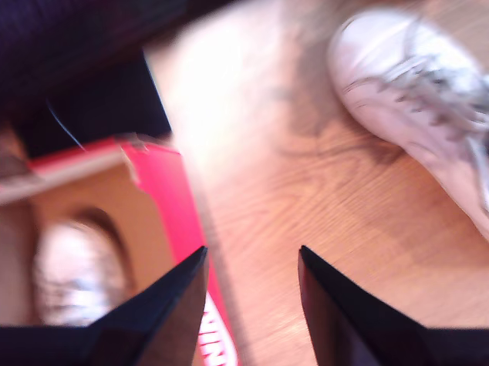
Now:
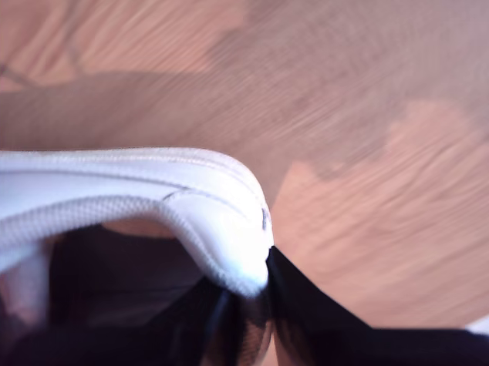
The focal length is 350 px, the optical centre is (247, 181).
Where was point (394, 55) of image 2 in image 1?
out of view
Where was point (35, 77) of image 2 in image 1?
[406, 169]
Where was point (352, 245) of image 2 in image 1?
out of view
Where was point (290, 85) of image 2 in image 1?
out of view
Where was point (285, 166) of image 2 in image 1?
out of view
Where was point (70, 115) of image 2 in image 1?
[422, 190]
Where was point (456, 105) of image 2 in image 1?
out of view
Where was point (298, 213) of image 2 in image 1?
out of view
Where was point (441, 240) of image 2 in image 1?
out of view
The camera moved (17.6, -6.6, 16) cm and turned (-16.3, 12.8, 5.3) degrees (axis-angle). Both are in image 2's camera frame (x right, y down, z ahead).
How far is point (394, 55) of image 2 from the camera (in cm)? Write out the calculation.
Match in image 1: out of view, so can't triangulate
Estimated depth ≈ 18.1 cm
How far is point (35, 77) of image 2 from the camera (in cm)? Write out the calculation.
Match in image 1: (406, 169)
Lens distortion: small
Without the rotation = (406, 169) rotated by (16.3, -12.8, -5.3) degrees = (318, 59)
Shift in x = 318 − 35 = 283 px
Pixels from centre = 318 − 247 = 71 px
Depth = (focal length × move right − pixels from centre × move ahead) / shift = (350 × 17.6 − 71 × 16) / 283 = (6160 − 1136) / 283 = 5024 / 283 = 17.8 cm
